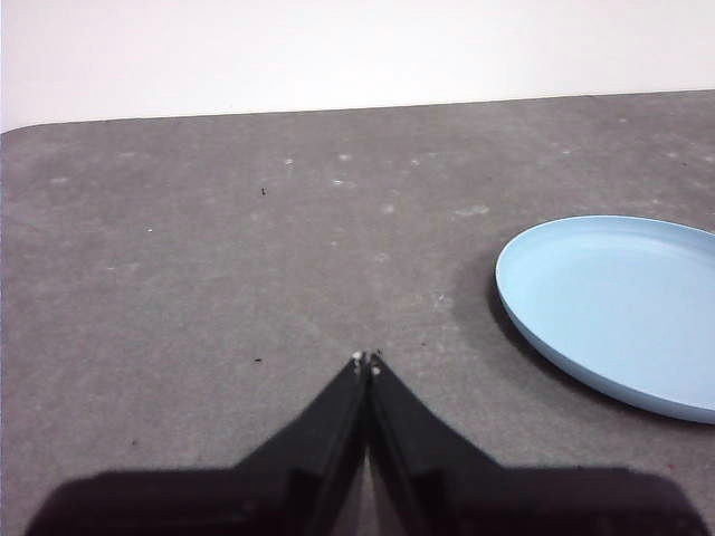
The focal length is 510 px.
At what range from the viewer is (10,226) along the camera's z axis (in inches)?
17.70

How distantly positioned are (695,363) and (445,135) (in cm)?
44.3

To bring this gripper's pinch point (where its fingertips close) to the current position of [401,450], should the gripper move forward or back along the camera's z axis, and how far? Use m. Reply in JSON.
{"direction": "back", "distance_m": 0.049}

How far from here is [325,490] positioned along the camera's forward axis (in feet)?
0.25

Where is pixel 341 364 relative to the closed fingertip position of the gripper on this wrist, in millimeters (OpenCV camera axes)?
(-15, 30, 168)

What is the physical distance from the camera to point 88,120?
71.2 centimetres

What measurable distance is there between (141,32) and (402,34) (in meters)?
0.35

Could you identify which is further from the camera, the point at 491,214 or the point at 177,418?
the point at 491,214

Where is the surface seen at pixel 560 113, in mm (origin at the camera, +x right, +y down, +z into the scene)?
(284, -228, 746)

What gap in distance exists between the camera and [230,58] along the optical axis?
703mm

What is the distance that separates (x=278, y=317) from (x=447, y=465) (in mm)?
270

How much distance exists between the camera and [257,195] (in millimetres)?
505

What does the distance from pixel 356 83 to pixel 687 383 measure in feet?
2.00

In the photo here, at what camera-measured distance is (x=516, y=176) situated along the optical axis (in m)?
0.55

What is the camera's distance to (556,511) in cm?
5.1

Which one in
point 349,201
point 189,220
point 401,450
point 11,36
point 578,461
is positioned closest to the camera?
point 401,450

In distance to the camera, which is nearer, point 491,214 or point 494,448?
point 494,448

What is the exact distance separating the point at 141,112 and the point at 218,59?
13.3 centimetres

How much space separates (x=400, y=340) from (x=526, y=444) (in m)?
0.10

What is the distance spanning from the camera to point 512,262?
1.189ft

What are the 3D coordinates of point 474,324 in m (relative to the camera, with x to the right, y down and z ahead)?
(0.071, 0.037, 0.333)

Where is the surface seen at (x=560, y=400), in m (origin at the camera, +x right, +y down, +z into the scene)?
(0.106, 0.072, 0.278)

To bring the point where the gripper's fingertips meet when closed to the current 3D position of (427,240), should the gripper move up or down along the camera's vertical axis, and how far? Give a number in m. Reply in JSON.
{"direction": "up", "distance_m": 0.051}

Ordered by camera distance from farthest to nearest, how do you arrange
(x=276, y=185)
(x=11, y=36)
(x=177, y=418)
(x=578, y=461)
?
1. (x=11, y=36)
2. (x=276, y=185)
3. (x=177, y=418)
4. (x=578, y=461)

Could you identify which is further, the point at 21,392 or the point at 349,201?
the point at 349,201

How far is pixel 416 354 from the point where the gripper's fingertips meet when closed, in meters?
0.18

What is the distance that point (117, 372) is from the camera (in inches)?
11.65
